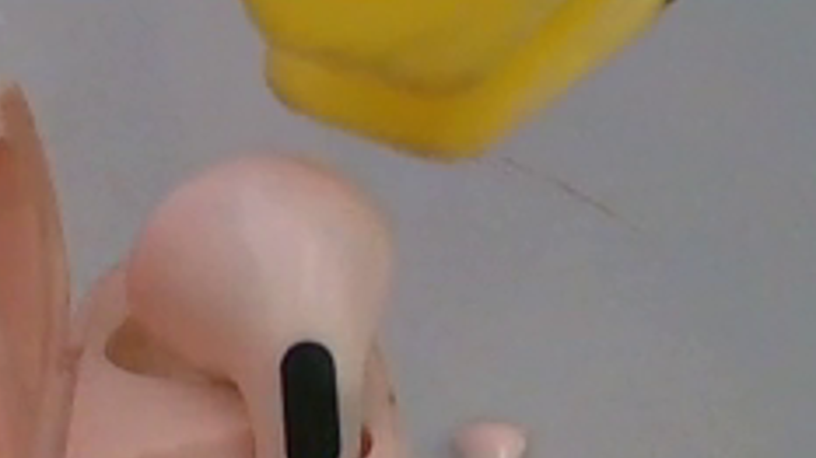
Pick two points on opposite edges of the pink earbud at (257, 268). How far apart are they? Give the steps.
Physical size ≈ 1.8 cm
Opposite edges: (201, 175), (362, 441)
Size in the image = √((362 − 201)² + (441 − 175)²) = 311 px
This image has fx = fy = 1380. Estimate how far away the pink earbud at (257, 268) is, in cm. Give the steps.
Distance from the camera = focal length × physical size ÷ size in the image = 1380 × 1.8 ÷ 311 = 8.0 cm
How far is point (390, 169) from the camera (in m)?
0.38
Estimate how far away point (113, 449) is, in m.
0.08
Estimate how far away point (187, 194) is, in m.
0.08
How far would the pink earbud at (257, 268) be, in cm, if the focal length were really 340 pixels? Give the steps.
Distance from the camera = focal length × physical size ÷ size in the image = 340 × 1.8 ÷ 311 = 2.0 cm
